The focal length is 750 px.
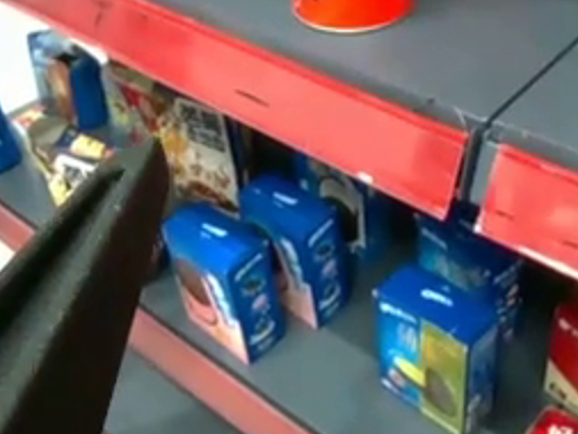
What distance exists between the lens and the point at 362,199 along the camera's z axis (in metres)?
0.726

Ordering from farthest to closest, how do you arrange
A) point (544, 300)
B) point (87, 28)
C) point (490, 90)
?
point (544, 300) > point (87, 28) > point (490, 90)

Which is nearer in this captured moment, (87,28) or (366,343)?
(87,28)

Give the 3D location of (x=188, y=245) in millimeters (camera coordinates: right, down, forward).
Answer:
(-88, 25, 706)

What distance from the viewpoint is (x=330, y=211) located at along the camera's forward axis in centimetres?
70.6

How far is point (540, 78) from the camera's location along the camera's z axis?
32.9 cm

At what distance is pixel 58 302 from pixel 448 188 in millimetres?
253

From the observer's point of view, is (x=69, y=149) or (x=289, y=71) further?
(x=69, y=149)

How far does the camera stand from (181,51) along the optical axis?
43.0cm

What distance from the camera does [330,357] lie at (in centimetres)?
72.5

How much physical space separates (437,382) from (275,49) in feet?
1.153

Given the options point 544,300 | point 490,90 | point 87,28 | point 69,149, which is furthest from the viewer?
point 69,149

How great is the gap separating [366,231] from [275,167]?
0.121 m

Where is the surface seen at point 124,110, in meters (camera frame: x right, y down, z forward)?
(-0.202, -0.135, 0.982)

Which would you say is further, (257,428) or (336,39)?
(257,428)

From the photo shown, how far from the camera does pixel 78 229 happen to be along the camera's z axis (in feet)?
0.350

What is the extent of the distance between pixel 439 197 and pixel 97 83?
0.798 meters

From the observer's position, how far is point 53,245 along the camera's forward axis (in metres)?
0.102

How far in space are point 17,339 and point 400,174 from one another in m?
0.267

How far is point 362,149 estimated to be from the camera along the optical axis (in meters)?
0.357

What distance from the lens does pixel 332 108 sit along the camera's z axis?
1.190 ft

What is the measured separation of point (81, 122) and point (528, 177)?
85.2 cm

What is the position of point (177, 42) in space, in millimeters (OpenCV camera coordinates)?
(-61, -98, 430)
